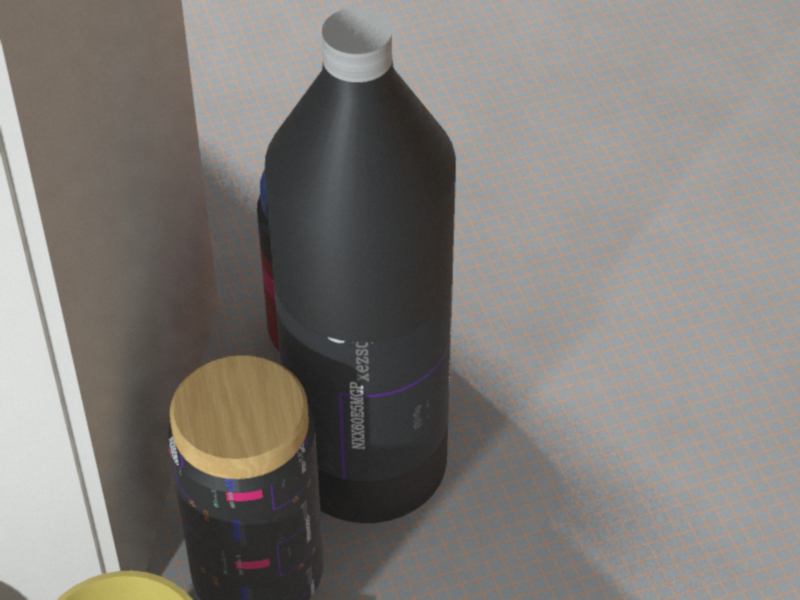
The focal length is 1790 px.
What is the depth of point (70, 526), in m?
0.86
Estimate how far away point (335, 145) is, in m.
0.78
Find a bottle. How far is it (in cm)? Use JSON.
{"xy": [366, 272], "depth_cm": 81.2}
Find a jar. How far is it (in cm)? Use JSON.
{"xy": [247, 481], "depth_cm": 83.1}
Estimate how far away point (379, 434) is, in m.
0.91
